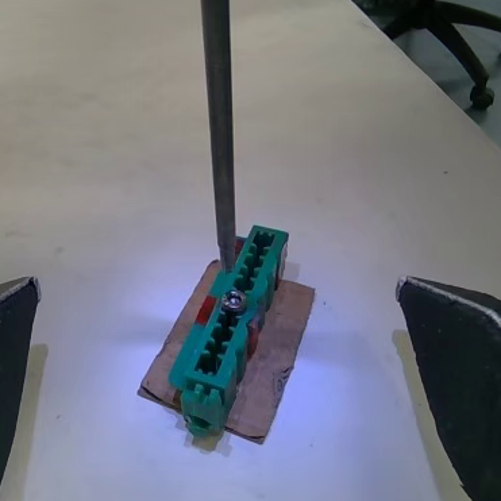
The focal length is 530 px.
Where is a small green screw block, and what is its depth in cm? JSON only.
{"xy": [207, 372], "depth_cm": 9.9}
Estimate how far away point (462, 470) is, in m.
0.079
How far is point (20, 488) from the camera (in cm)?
9.8
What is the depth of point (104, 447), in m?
0.103
